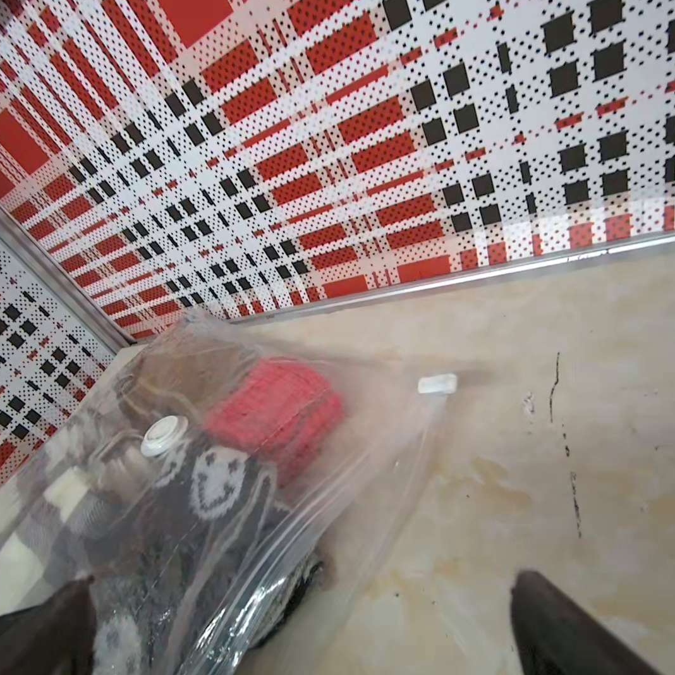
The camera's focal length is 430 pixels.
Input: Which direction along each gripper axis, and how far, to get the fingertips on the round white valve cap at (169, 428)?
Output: 142 mm left, 173 mm down, 330 mm forward
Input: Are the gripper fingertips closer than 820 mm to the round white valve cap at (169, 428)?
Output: yep
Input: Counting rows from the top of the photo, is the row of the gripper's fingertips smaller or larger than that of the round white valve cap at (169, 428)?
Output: larger
